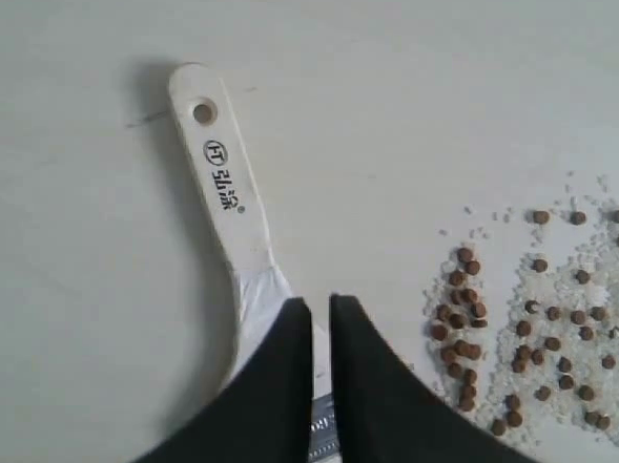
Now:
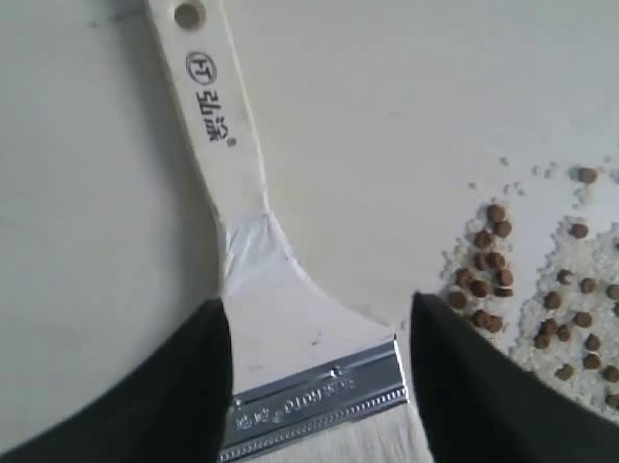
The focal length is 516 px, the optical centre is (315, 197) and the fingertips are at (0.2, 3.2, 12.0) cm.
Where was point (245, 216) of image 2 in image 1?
[254, 269]
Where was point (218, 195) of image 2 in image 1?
[231, 253]
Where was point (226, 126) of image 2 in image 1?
[236, 197]
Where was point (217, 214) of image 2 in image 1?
[231, 269]
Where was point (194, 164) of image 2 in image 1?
[212, 229]
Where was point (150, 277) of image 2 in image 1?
[180, 327]
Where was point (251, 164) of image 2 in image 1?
[257, 226]
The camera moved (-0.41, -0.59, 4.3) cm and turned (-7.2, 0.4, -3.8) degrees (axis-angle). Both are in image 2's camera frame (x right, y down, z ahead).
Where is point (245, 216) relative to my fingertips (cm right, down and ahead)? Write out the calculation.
Match in image 1: (254, 269)
Lens distortion: small
Without the rotation = (254, 269) rotated by (7.2, -0.4, 3.8) degrees = (248, 200)
Disparity in y = 200 - 216 = -16 px
Pixels from centre = 200 - 197 = 3 px
Depth = (focal length * move down - pixels from centre * move ahead) / disparity = (516 * (-0.59) - 3 * 4.3) / (-16) = (-304.44 - 12.9) / (-16) = -317.34 / (-16) = 19.8 cm
Right of the camera = (x - centre x) * depth / focal length = (245 - 315) * 19.8 / 516 = -2.7 cm
Down from the camera = (y - centre y) * depth / focal length = (216 - 197) * 19.8 / 516 = 0.7 cm
From the fingertips = (right, down, depth) - fingertips = (-2.7, 0.7, 19.8) - (0.2, 3.2, 12.0) = (-2.9, -2.5, 7.8) cm
Would the fingertips close on that exact spot? no
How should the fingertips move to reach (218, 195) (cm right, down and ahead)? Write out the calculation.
Match in image 1: (231, 253)
Lens distortion: small
Without the rotation = (231, 253) rotated by (7.2, -0.4, 3.8) degrees = (226, 182)
Disparity in y = 182 - 195 = -13 px
Pixels from centre = 182 - 197 = -15 px
Depth = (focal length * move down - pixels from centre * move ahead) / disparity = (516 * (-0.59) - (-15) * 4.3) / (-13) = (-304.44 - (-64.5)) / (-13) = -239.94 / (-13) = 18.5 cm
Right of the camera = (x - centre x) * depth / focal length = (218 - 315) * 18.5 / 516 = -3.5 cm
Down from the camera = (y - centre y) * depth / focal length = (195 - 197) * 18.5 / 516 = -0.1 cm
From the fingertips = (right, down, depth) - fingertips = (-3.5, -0.1, 18.5) - (0.2, 3.2, 12.0) = (-3.7, -3.3, 6.5) cm
Would the fingertips close on that exact spot? no
